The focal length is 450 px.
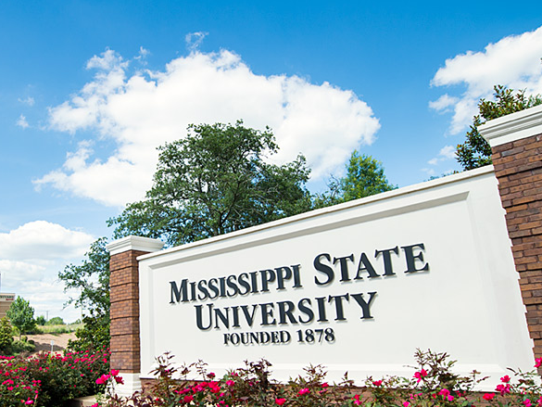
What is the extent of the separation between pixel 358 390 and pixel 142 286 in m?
4.90

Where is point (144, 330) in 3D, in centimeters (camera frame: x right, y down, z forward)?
(-266, 262, 889)

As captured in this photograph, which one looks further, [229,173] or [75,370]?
[229,173]

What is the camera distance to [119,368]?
9.04 metres

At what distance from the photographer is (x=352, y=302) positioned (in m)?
6.48

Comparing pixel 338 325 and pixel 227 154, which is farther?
pixel 227 154

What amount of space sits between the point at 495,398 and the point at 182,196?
23.4 meters

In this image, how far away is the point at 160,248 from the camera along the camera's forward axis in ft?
31.6

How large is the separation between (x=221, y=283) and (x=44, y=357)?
20.5 feet

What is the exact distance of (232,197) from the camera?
25228mm

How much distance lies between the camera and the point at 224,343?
7645 mm

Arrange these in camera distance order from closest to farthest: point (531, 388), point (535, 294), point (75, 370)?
point (531, 388) → point (535, 294) → point (75, 370)

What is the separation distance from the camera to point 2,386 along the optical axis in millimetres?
6935

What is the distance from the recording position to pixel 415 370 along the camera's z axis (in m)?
5.71

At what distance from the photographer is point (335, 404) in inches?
146

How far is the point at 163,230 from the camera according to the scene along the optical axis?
25.1m

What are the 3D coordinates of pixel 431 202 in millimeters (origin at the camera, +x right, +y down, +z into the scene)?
(1932, 17, 6120)

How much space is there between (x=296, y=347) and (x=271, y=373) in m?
0.55

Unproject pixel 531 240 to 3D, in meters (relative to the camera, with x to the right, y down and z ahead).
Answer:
(2.75, 0.43, 5.44)

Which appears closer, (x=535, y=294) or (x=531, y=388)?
(x=531, y=388)

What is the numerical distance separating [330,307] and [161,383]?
3156 mm

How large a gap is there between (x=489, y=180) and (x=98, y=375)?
988 cm

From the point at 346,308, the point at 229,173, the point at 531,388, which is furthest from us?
the point at 229,173
